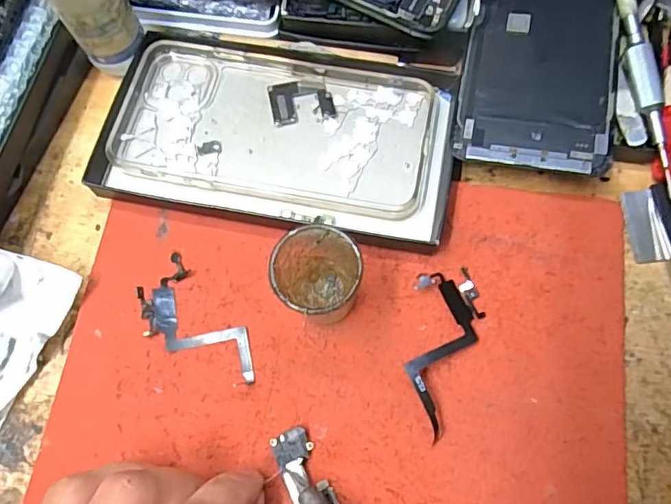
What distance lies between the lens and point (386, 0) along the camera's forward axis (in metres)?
0.256

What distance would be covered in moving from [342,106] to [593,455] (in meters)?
0.205

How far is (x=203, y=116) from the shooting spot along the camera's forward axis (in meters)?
0.283

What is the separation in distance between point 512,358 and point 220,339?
0.136 m

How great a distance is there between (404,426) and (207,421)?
0.089m

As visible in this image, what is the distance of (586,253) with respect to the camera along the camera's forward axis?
0.828 feet

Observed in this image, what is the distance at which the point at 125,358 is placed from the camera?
24.7cm

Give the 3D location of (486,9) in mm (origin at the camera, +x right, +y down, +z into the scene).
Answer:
(79, -127, 277)

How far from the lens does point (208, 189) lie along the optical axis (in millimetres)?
267

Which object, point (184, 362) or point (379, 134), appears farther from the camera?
point (379, 134)

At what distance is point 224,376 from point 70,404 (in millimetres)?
72

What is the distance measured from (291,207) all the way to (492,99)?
113 millimetres

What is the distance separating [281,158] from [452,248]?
0.098m

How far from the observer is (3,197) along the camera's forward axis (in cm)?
26.6

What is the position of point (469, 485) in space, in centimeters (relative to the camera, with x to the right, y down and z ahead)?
(5.7, 10.0, 22.6)

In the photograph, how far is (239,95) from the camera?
0.937 feet

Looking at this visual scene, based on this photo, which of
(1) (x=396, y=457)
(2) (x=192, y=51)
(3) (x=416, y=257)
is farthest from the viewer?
(2) (x=192, y=51)

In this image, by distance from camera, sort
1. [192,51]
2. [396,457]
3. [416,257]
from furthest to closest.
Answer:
[192,51]
[416,257]
[396,457]

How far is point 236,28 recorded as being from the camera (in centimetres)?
29.4

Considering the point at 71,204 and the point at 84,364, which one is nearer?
the point at 84,364

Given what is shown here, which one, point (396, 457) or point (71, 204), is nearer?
point (396, 457)

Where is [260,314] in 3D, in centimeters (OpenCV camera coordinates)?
(-3.6, 3.0, 25.2)

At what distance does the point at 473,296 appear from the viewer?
25.0cm
